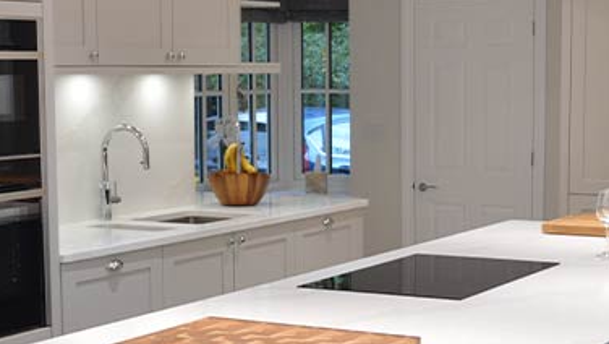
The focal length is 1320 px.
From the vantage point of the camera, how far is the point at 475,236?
5.09m

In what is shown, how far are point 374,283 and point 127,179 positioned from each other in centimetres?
246

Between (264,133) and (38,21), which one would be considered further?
(264,133)

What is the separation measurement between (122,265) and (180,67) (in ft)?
4.03

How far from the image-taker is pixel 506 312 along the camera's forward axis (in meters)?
3.44

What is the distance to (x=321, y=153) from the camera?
9.03m

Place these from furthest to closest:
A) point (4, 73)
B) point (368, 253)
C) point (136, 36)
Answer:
point (368, 253) → point (136, 36) → point (4, 73)

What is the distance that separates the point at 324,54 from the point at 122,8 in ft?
11.5

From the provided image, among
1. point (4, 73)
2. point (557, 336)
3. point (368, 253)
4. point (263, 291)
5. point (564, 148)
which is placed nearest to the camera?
point (557, 336)

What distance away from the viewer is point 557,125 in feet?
25.6

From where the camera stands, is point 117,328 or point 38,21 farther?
point 38,21

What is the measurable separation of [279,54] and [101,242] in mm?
4166

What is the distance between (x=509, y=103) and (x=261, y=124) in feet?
6.11

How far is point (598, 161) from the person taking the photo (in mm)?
7071

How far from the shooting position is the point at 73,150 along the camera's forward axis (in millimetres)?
5845

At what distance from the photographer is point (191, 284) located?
553 cm

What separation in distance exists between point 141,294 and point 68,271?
462mm

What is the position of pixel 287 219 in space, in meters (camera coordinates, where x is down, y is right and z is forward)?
(0.22, -0.08, 6.22)

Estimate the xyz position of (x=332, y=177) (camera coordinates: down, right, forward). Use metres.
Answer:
(0.04, 0.19, 8.97)

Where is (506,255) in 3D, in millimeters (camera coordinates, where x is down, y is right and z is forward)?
(286, 694, 4528)

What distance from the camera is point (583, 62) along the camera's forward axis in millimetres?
7082

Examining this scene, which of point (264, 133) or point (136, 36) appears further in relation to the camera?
point (264, 133)

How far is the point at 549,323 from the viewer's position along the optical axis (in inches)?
128
